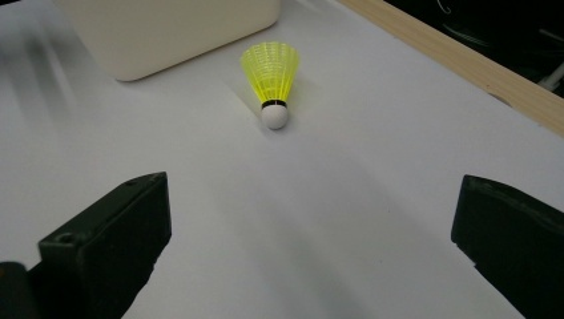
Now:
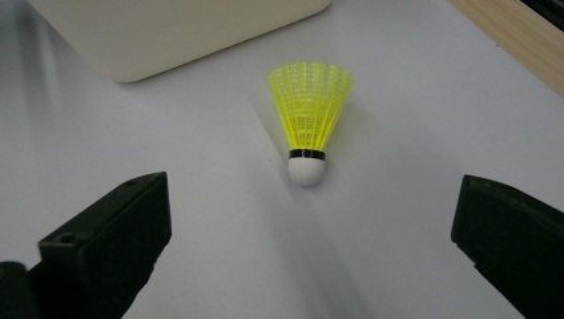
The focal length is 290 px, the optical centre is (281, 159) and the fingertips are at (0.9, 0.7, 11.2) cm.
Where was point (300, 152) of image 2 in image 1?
[268, 102]
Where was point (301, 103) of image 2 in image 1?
[265, 69]
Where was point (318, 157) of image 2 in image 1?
[282, 104]
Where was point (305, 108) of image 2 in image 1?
[268, 72]
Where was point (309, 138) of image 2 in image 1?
[273, 93]
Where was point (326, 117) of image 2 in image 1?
[284, 77]
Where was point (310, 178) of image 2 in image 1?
[278, 118]
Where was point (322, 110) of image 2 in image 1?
[280, 73]
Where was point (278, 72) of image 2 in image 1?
[247, 52]
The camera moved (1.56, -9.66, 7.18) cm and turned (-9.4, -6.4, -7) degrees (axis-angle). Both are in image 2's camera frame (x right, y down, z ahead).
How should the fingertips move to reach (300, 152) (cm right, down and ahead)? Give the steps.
Match in image 1: (268, 102)
Lens distortion: small
Corrected for the turn = (268, 102) rotated by (9.4, 6.4, 7) degrees = (311, 51)
Shift in y = 51 - 152 = -101 px
Pixels from centre = 51 - 159 = -108 px
Depth = (focal length * move down - pixels from centre * move ahead) / shift = (290 * (-9.66) - (-108) * 7.18) / (-101) = (-2801.4 - (-775.44)) / (-101) = -2025.96 / (-101) = 20.1 cm
Right of the camera = (x - centre x) * depth / focal length = (300 - 281) * 20.1 / 290 = 1.3 cm
Down from the camera = (y - centre y) * depth / focal length = (152 - 159) * 20.1 / 290 = -0.5 cm
From the fingertips = (right, down, depth) - fingertips = (1.3, -0.5, 20.1) - (0.9, 0.7, 11.2) = (0.4, -1.2, 8.9) cm
Is that point where the fingertips would close? no
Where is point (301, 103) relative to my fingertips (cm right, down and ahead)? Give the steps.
Match in image 1: (265, 69)
Lens distortion: small
Corrected for the turn = (265, 69) rotated by (9.4, 6.4, 7) degrees = (312, 14)
Shift in y = 14 - 103 = -89 px
Pixels from centre = 14 - 159 = -145 px
Depth = (focal length * move down - pixels from centre * move ahead) / shift = (290 * (-9.66) - (-145) * 7.18) / (-89) = (-2801.4 - (-1041.1)) / (-89) = -1760.3 / (-89) = 19.8 cm
Right of the camera = (x - centre x) * depth / focal length = (301 - 281) * 19.8 / 290 = 1.4 cm
Down from the camera = (y - centre y) * depth / focal length = (103 - 159) * 19.8 / 290 = -3.8 cm
From the fingertips = (right, down, depth) - fingertips = (1.4, -3.8, 19.8) - (0.9, 0.7, 11.2) = (0.5, -4.5, 8.6) cm
Is that point where the fingertips would close? no
